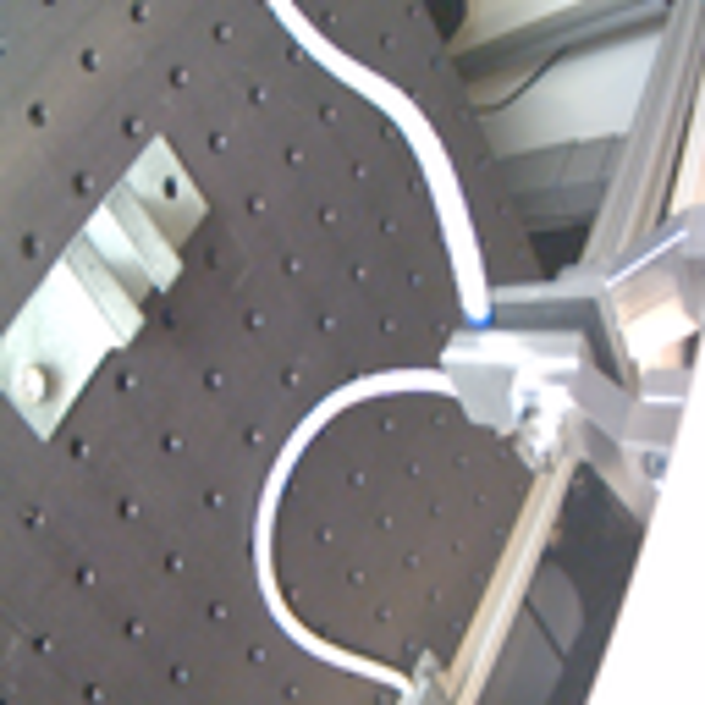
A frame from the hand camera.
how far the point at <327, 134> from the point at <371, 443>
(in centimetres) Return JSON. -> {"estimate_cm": 10.7}
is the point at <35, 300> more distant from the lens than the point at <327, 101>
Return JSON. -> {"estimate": false}
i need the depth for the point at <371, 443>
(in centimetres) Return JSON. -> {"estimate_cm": 27.0}
